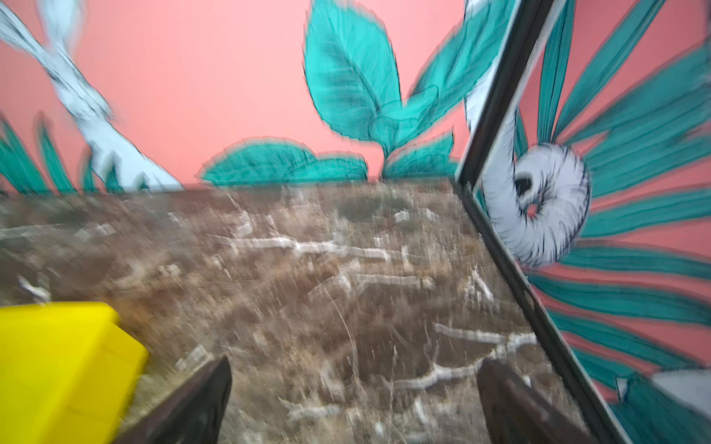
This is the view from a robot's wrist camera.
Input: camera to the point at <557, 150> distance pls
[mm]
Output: about 343 mm
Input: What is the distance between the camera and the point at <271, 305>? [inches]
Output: about 12.4 in
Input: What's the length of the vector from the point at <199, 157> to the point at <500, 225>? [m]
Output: about 0.557 m
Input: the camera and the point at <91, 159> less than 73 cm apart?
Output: yes
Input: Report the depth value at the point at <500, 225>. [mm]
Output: about 463 mm
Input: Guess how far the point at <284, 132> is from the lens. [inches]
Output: about 17.2 in
